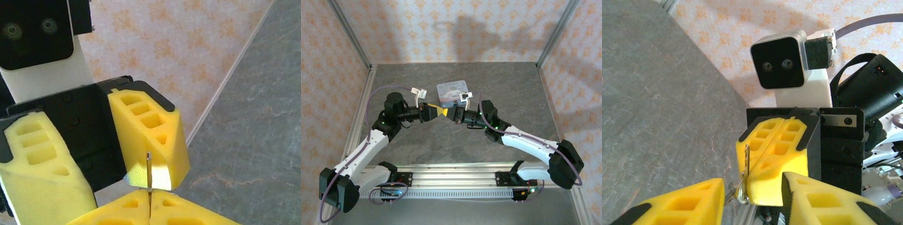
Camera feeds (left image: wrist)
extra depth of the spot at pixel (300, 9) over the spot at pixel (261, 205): 5.5 in
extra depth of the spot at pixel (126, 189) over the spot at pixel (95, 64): 3.9 in
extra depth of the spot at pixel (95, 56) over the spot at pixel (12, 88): 18.9 in
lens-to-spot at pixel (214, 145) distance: 21.2 in
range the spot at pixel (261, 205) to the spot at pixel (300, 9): 15.7 in
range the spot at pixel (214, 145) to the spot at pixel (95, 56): 13.9 in
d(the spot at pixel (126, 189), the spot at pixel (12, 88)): 24.7 in
